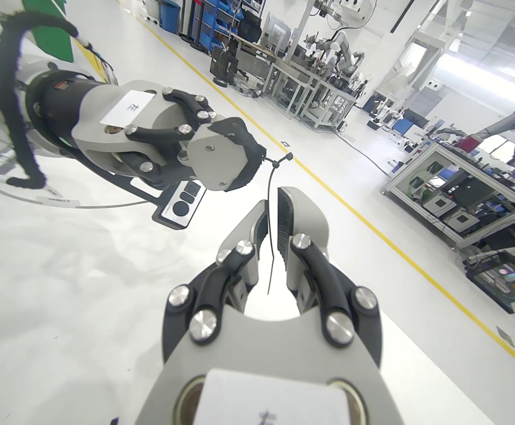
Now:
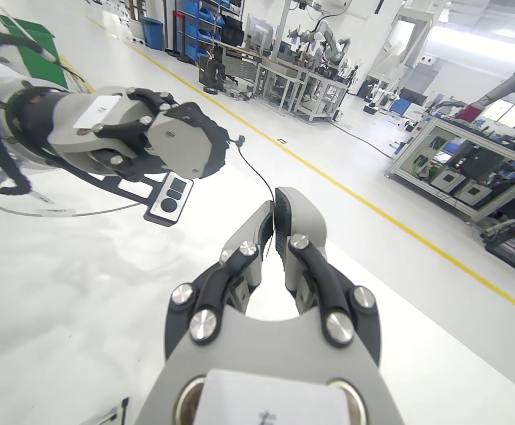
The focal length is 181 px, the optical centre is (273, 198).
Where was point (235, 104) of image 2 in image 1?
[243, 99]
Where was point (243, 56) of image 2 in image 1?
[257, 53]
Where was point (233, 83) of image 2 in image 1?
[243, 78]
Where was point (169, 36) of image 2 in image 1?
[185, 21]
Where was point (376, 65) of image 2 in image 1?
[385, 82]
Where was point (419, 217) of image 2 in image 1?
[408, 237]
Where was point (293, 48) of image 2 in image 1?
[308, 53]
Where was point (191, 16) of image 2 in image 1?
[211, 5]
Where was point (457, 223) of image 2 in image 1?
[442, 247]
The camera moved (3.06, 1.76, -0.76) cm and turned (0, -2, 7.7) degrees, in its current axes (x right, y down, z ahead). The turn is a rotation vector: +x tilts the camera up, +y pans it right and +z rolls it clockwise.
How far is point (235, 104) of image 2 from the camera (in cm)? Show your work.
In image 1: (243, 99)
Lens distortion: small
Without the rotation = (243, 99) rotated by (0, 2, -7.7) degrees = (237, 104)
Shift in x = 237 − 235 = 2 px, too small to triangulate
Depth ≈ 323.9 cm
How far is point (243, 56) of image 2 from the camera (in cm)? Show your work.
In image 1: (257, 53)
Lens distortion: small
Without the rotation = (257, 53) rotated by (0, 2, -7.7) degrees = (244, 57)
Shift in x = 244 − 243 = 1 px, too small to triangulate
Depth ≈ 362.2 cm
